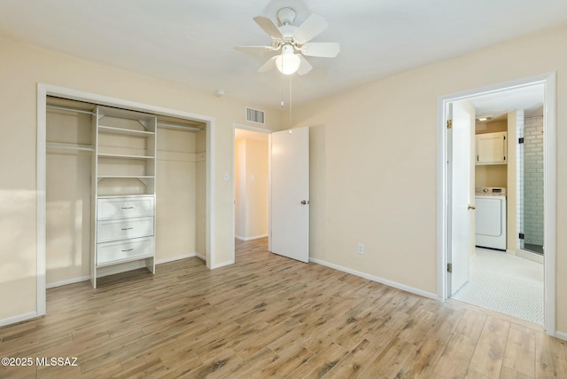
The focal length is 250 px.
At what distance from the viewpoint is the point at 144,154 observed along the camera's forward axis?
3.78 metres

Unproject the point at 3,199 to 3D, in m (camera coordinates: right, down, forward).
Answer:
(-2.52, 0.09, 2.26)

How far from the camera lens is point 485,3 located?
70.8 inches

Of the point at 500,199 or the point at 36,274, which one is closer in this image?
the point at 36,274

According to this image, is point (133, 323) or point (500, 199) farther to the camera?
point (500, 199)

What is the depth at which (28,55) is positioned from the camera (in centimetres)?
237

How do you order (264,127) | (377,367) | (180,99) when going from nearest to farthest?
(377,367) → (180,99) → (264,127)

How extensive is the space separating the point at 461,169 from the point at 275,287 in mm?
2637

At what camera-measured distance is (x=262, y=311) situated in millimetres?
2512

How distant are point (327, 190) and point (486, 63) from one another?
2.26 meters

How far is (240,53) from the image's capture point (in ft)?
8.25

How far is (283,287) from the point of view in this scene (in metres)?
3.08

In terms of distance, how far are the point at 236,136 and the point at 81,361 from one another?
4.48 metres

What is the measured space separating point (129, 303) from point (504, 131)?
21.8 feet

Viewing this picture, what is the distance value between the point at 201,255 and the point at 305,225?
72.0 inches

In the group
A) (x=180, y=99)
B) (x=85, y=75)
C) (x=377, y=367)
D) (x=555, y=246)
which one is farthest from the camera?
(x=180, y=99)

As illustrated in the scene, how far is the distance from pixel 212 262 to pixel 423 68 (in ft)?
12.1

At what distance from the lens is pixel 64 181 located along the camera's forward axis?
10.4 ft

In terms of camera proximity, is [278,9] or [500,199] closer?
[278,9]

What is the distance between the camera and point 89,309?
255 cm

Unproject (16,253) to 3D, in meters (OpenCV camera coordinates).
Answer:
(-2.47, 0.59, 2.32)

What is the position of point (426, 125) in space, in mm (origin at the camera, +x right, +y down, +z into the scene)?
(1591, -709, 2791)

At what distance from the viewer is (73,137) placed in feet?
10.5
